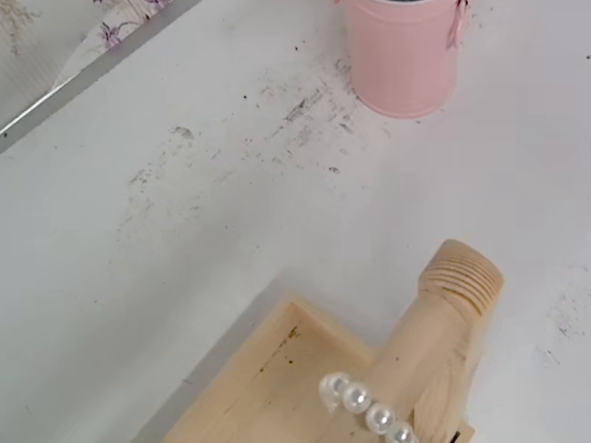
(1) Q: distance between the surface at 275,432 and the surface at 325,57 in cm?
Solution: 30.8 cm
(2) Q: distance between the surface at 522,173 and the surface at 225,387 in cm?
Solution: 27.2 cm
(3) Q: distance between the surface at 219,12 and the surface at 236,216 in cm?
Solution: 20.5 cm
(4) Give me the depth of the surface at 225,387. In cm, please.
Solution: 40.8 cm
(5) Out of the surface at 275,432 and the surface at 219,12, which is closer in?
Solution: the surface at 275,432
